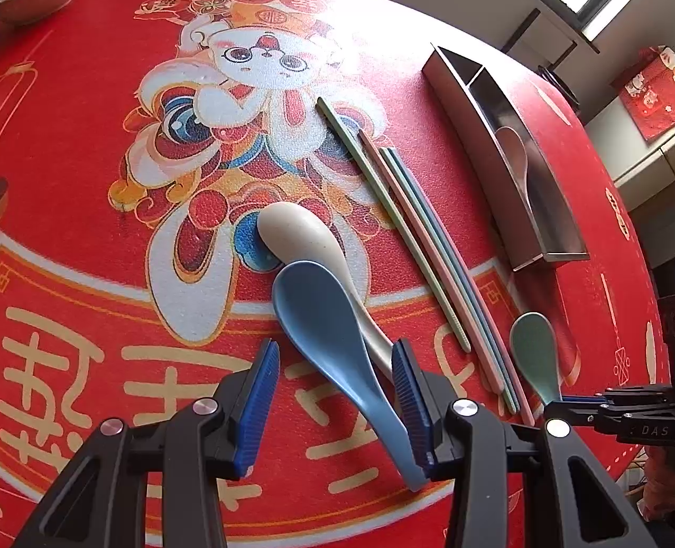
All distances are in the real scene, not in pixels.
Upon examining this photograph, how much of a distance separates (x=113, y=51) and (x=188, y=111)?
13.3 cm

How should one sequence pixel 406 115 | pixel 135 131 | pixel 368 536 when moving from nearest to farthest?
pixel 368 536 → pixel 135 131 → pixel 406 115

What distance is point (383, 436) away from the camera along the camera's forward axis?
0.147 meters

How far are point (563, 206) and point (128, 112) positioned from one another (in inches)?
15.49

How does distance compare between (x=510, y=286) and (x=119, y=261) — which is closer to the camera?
(x=119, y=261)

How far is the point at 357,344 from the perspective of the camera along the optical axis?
0.537ft

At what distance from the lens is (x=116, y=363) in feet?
0.429

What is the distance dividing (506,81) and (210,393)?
2.027 feet

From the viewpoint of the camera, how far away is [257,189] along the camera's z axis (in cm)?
19.4

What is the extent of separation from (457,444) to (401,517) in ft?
0.416

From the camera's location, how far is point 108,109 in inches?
6.90

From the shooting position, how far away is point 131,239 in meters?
0.155

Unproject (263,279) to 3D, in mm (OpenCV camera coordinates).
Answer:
(-40, 3, 175)

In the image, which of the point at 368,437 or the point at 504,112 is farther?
the point at 504,112

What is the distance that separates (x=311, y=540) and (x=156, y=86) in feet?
1.058

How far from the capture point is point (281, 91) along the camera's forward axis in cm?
23.6

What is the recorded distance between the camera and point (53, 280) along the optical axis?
12.9 centimetres

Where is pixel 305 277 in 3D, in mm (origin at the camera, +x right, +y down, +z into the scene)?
(-16, 2, 161)

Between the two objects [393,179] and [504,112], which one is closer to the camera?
[393,179]

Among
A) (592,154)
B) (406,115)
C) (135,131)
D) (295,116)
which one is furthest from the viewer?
(592,154)

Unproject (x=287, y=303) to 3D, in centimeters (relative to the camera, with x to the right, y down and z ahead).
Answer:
(-2.5, 1.4, 16.0)

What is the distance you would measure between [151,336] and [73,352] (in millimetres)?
47

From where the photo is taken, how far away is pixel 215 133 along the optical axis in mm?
199
